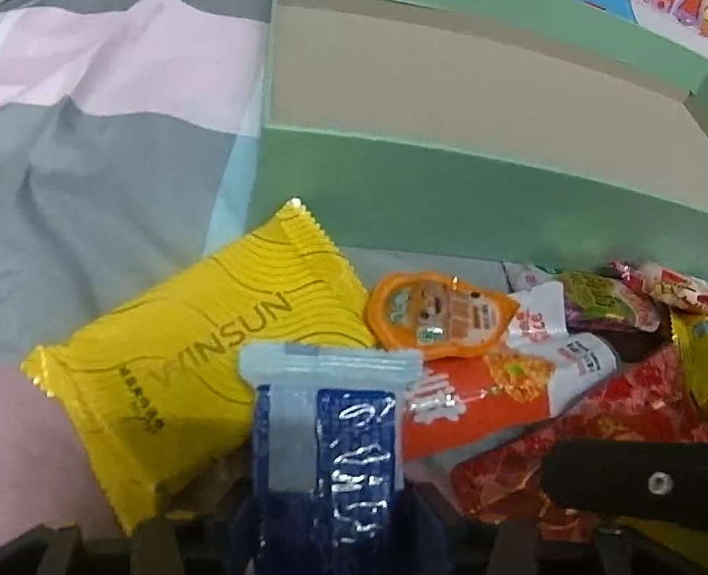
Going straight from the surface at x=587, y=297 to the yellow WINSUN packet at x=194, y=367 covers 16.5 centimeters.
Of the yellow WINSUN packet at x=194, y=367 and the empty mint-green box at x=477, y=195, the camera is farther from the empty mint-green box.
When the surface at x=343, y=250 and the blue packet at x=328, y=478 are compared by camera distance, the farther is the surface at x=343, y=250.
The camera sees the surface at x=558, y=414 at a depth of 17.8 centimeters.
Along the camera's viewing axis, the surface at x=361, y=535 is 13.1 centimeters out.
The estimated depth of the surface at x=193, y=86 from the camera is 28.1 centimeters.
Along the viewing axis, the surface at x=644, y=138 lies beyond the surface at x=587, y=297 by 13.8 centimeters.
